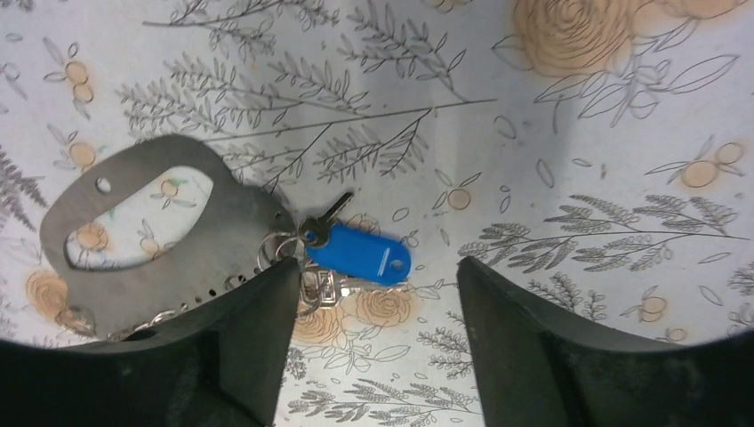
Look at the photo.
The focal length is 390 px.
[request] Say whether the arm needs to shift left or right to align with the metal plate at pixel x=124, y=295.
[reply] left
[request] Distance between end-effector fingertips and the blue tag at pixel x=367, y=257?
[reply] 2.1cm
[request] What is the forward (approach-axis) distance from the jaw tips to the metal plate at pixel x=124, y=295?
[reply] 1.7cm
